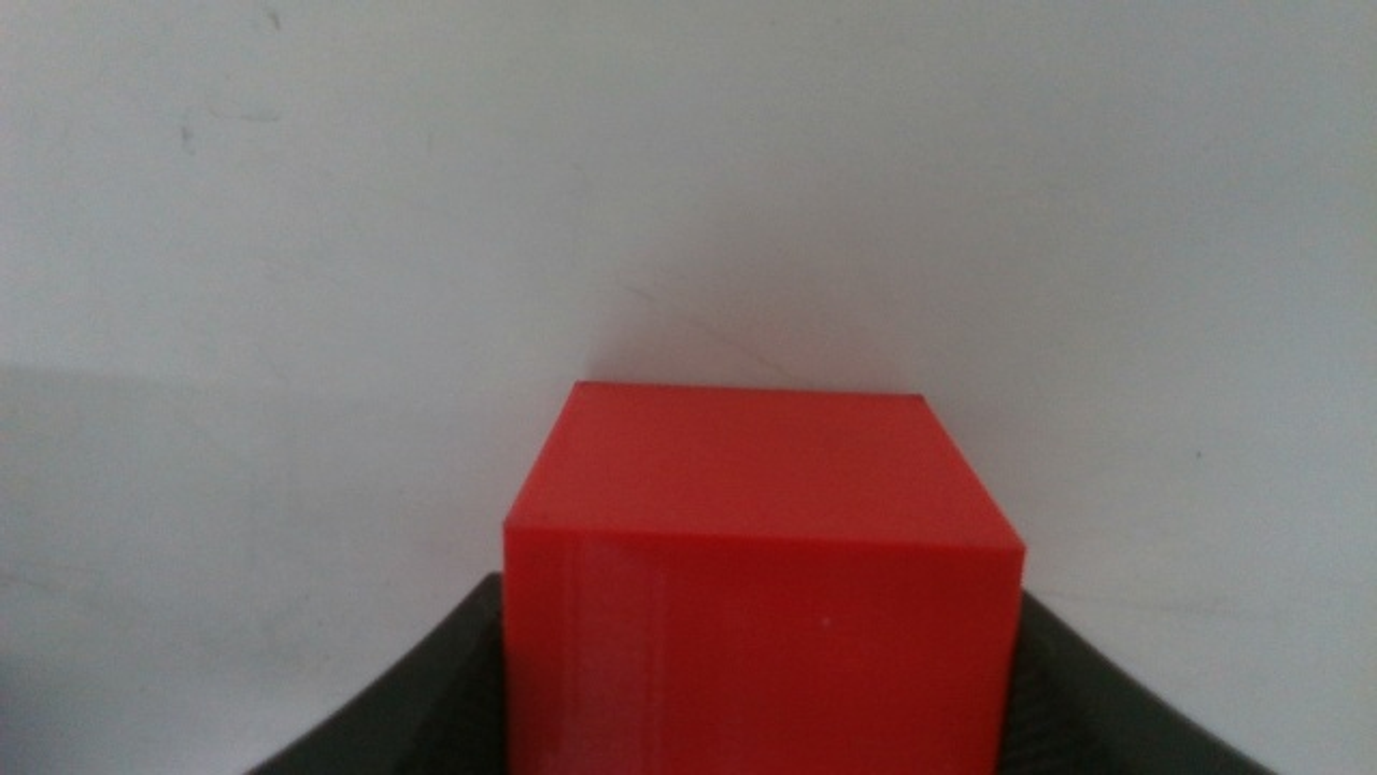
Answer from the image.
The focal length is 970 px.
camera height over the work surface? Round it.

The camera is at 5 inches.

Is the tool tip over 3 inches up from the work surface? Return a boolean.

false

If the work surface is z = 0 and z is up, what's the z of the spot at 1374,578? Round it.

Its height is 0 inches.

